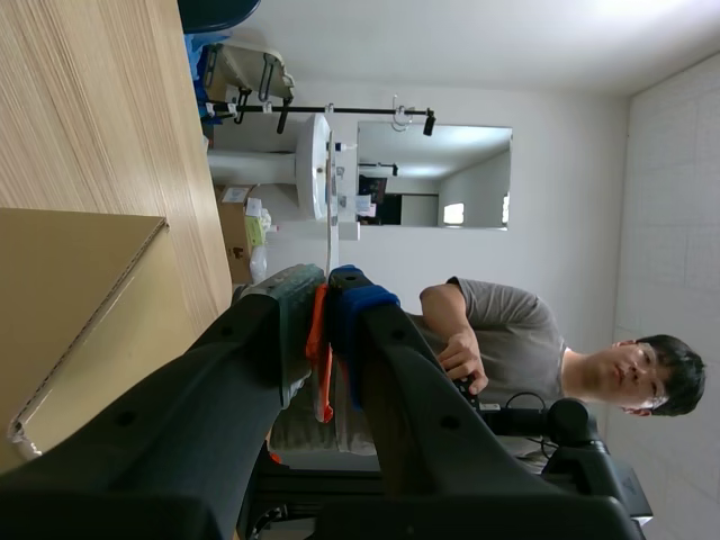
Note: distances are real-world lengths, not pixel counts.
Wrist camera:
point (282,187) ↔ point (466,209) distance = 110 centimeters.
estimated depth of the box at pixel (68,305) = 13 centimeters.
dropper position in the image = Dropper not visible.
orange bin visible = No.
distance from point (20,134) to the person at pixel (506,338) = 96 centimeters.
